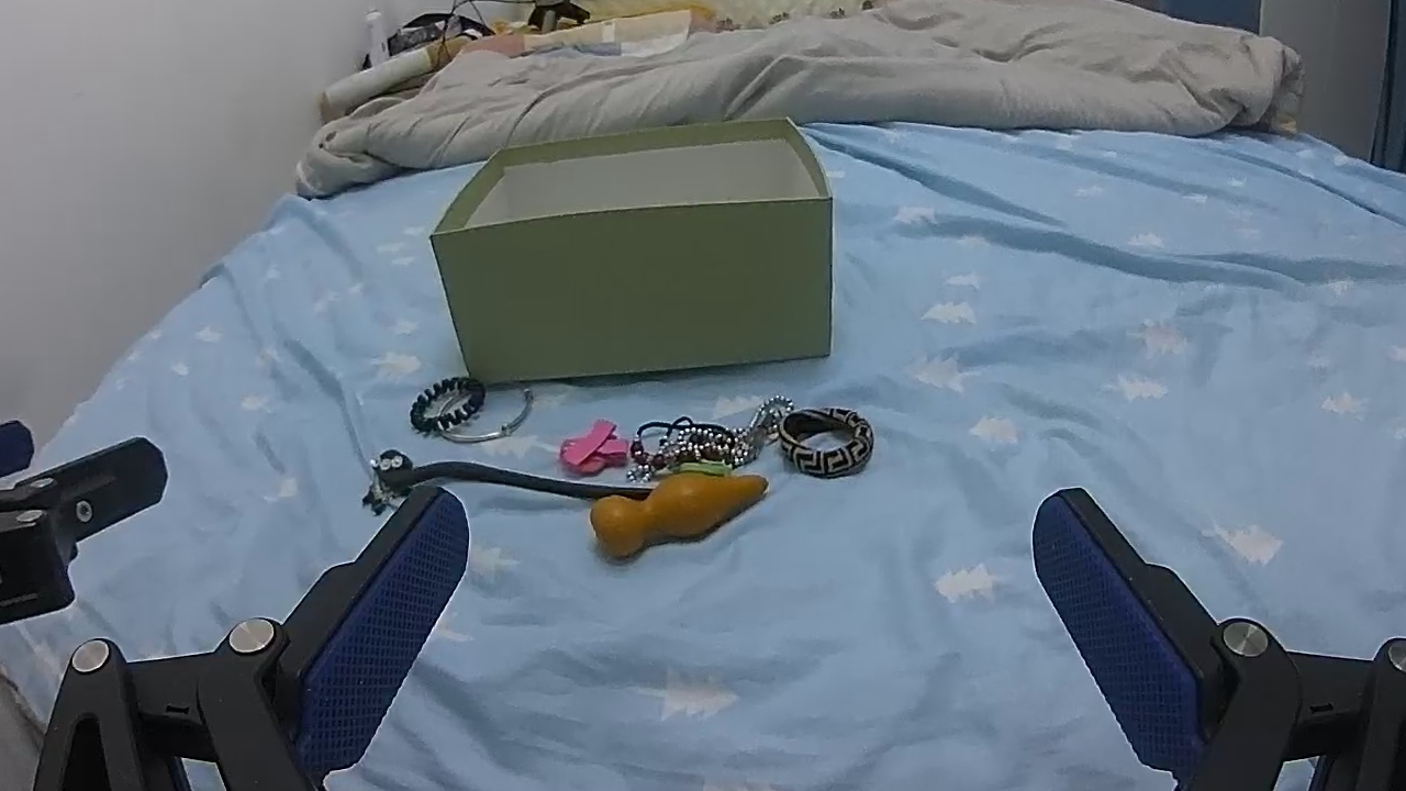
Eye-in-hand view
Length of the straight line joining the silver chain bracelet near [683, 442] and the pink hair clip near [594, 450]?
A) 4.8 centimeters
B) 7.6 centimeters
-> A
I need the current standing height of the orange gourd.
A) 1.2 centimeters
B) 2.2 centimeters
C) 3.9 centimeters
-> B
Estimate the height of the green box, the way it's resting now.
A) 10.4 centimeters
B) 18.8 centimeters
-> A
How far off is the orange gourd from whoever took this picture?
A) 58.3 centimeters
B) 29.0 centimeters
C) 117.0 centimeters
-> B
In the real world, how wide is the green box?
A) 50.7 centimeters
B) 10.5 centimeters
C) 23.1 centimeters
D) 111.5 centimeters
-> C
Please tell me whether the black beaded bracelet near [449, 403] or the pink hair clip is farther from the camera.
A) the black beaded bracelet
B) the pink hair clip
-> A
